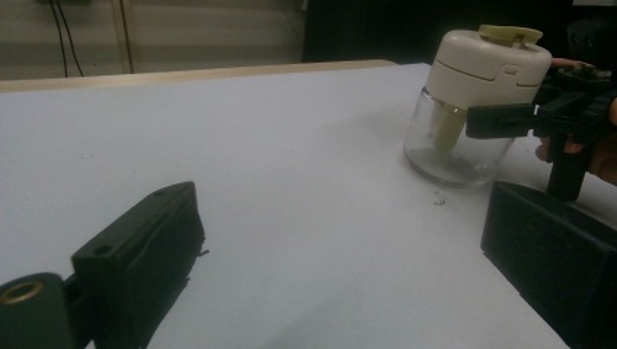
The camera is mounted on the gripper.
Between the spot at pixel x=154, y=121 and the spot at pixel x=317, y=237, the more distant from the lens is the spot at pixel x=154, y=121.
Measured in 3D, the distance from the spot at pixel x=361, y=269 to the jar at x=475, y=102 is 0.154 m.
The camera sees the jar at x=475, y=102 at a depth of 0.237 m.
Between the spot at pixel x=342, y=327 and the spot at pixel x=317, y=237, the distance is 0.060 m.
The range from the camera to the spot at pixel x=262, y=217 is 0.209 m.
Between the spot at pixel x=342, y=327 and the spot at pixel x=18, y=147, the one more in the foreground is the spot at pixel x=342, y=327.
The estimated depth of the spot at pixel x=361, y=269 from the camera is 0.186 m.
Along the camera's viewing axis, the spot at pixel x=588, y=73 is 0.233 m out.
